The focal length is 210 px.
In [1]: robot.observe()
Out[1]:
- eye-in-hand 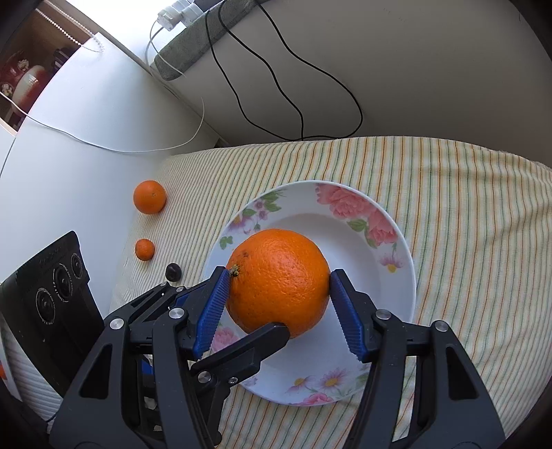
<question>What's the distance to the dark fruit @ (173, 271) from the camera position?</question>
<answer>256 mm.</answer>
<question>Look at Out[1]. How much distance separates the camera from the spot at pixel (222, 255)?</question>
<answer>203 mm.</answer>
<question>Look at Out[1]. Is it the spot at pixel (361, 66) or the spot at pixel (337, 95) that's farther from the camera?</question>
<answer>The spot at pixel (337, 95).</answer>
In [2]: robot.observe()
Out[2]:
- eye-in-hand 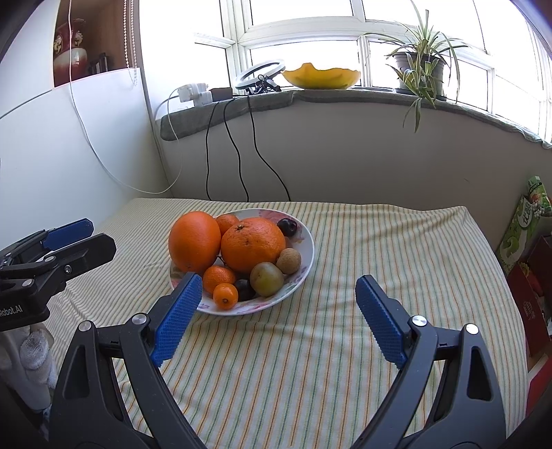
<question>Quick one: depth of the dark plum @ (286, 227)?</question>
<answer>261 mm.</answer>
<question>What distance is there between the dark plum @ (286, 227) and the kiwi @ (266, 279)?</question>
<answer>85 mm.</answer>
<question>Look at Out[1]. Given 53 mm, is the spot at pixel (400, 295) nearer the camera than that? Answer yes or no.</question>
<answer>No.</answer>
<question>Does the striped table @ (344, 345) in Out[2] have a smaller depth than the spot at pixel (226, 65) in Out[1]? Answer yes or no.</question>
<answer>Yes.</answer>
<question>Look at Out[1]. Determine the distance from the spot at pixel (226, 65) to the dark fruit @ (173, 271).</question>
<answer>368 mm.</answer>
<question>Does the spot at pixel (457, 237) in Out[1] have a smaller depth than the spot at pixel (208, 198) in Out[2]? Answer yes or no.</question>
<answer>Yes.</answer>
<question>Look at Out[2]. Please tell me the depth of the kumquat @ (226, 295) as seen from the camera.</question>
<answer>179 mm.</answer>
